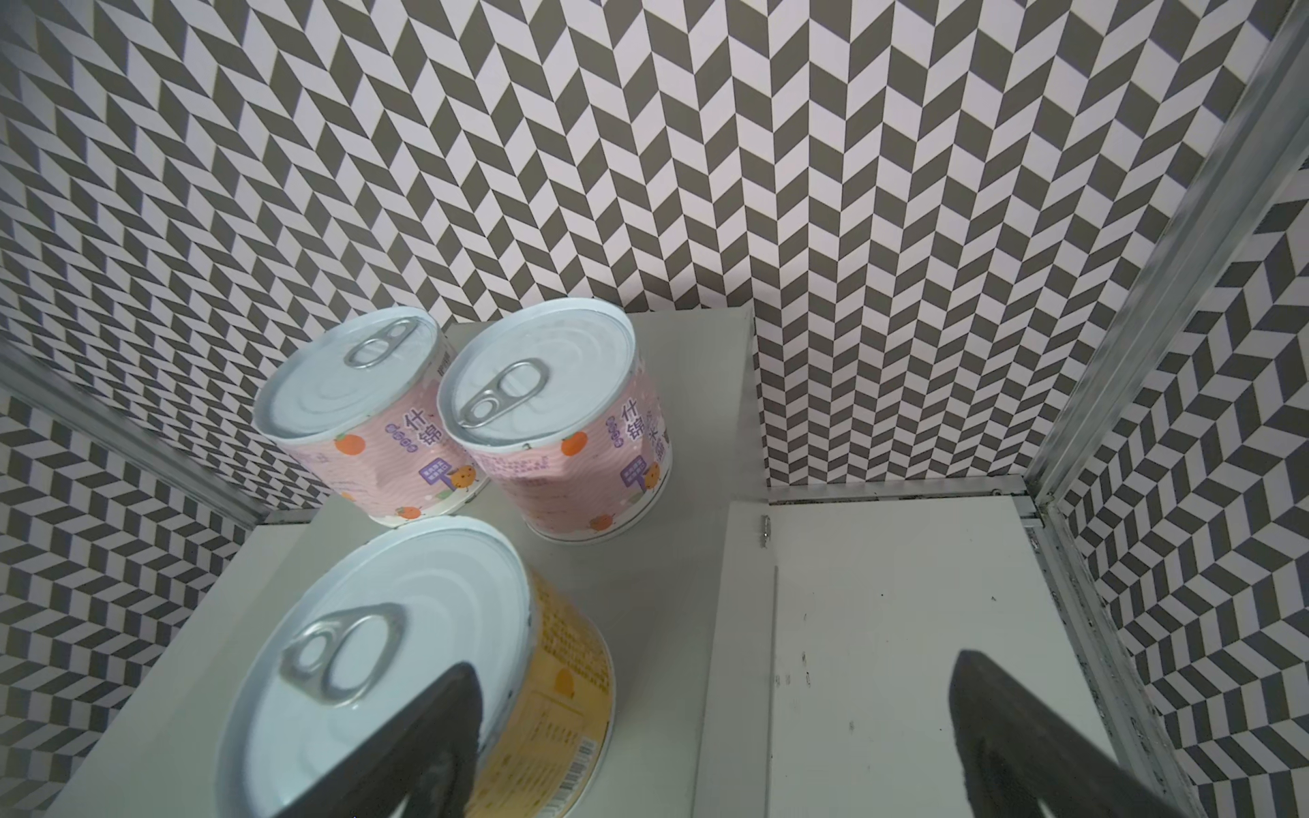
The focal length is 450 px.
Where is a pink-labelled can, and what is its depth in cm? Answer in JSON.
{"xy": [547, 401], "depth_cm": 15.8}
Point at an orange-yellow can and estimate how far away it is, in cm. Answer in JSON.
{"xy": [433, 600], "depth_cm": 11.6}
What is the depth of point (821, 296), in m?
0.414
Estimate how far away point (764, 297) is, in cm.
41.8
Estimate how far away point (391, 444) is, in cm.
18.2
